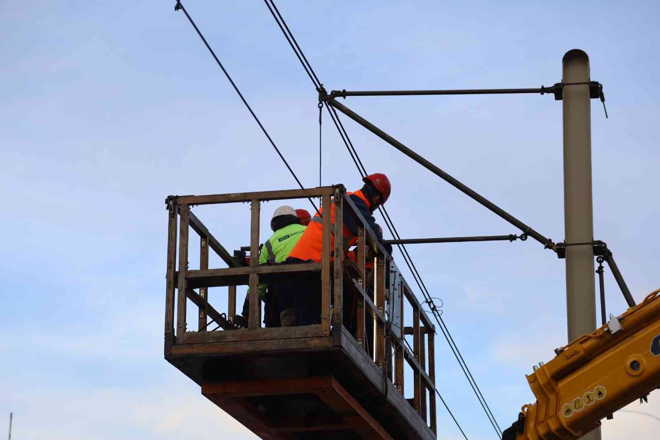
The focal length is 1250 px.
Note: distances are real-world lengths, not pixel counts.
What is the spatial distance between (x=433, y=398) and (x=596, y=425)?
16.7 ft

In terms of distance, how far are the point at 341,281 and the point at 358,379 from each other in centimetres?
142

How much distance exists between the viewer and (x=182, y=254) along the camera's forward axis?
12.7 meters

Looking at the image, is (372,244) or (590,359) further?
(372,244)

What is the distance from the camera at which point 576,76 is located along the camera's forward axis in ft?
44.0

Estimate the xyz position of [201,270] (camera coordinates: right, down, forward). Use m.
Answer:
(-1.30, 0.51, 12.65)

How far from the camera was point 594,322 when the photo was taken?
1238cm

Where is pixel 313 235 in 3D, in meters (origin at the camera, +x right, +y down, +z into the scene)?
(-0.17, 0.17, 13.08)

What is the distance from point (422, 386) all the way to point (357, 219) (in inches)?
155

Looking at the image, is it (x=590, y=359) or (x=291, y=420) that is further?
(x=291, y=420)

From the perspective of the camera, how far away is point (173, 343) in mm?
12469

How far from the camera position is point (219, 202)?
1271cm

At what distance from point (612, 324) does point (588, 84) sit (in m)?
3.06

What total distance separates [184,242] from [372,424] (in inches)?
125

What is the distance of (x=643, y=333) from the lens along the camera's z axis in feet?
37.6

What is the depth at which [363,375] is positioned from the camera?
13.0 metres

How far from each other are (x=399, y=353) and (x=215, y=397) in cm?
258

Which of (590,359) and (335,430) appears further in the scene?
(335,430)

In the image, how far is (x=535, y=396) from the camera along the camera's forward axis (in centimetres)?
1201

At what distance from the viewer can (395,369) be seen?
14.8 m

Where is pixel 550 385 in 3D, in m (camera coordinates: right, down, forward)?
(2.10, 1.58, 11.88)
